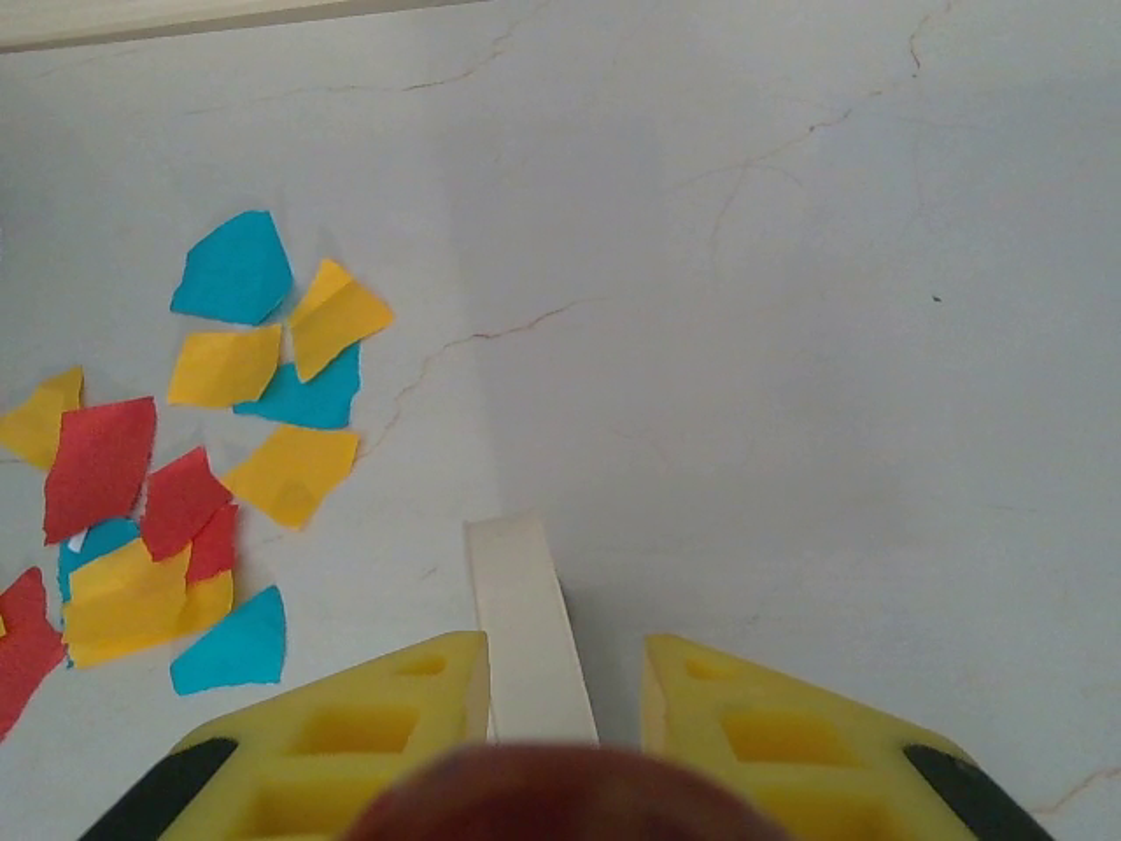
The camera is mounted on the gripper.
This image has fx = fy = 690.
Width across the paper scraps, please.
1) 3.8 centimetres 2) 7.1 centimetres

1

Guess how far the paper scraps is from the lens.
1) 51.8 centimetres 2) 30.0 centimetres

2

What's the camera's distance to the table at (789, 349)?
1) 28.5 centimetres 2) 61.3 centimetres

1

